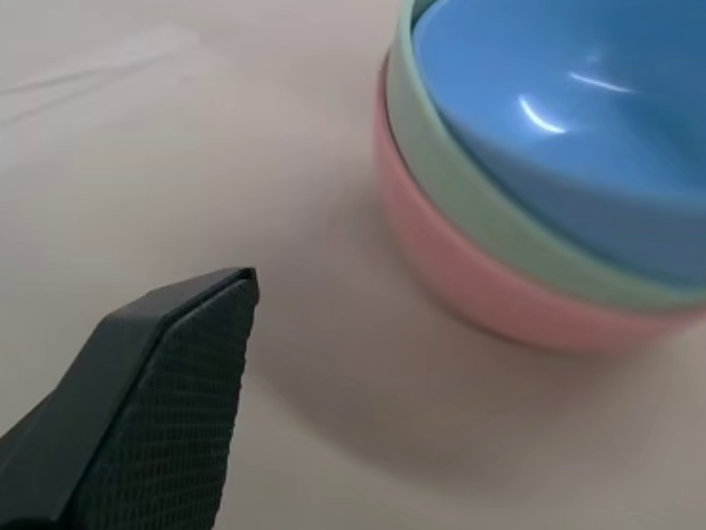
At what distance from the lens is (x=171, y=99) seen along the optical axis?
33.4 cm

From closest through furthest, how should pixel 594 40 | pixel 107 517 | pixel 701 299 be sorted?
pixel 107 517
pixel 701 299
pixel 594 40

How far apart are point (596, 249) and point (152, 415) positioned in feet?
0.406

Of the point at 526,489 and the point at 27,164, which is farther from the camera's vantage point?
the point at 27,164

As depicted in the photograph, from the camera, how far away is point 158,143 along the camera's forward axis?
305 millimetres

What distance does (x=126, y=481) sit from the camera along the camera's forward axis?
0.068m

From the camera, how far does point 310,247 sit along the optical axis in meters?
0.255

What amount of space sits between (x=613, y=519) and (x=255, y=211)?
15.6 centimetres

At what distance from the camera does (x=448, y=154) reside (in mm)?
178

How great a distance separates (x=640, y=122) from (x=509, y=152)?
11.4 centimetres

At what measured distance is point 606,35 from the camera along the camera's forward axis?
255 mm

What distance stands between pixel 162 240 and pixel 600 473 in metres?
0.156

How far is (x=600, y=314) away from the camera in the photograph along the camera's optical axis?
0.608 ft

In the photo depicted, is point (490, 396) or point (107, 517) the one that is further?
point (490, 396)

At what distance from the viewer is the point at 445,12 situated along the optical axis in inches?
8.91

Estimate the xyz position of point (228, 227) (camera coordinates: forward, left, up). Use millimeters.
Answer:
(262, 42, 13)

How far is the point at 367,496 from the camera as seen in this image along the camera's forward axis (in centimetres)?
18.3

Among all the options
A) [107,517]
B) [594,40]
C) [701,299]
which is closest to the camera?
[107,517]

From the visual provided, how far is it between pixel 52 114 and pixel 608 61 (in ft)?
0.729

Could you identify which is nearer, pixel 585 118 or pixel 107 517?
pixel 107 517

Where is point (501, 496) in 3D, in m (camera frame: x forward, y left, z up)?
(0.185, -0.037, -0.057)

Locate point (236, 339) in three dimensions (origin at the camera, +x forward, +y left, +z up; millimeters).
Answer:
(97, 14, -9)

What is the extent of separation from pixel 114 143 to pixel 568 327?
7.70 inches
